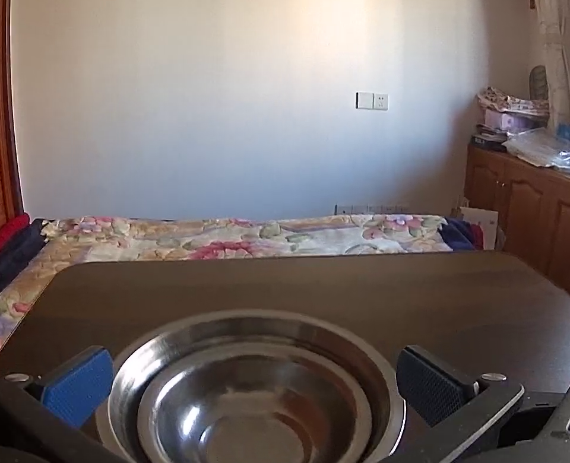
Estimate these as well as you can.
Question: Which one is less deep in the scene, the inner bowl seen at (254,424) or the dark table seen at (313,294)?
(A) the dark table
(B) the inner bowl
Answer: (B) the inner bowl

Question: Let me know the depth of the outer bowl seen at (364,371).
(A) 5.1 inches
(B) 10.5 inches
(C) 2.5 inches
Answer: (B) 10.5 inches

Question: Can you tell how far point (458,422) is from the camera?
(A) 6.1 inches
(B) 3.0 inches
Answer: (B) 3.0 inches

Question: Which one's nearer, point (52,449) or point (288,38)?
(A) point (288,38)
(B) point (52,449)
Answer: (B) point (52,449)

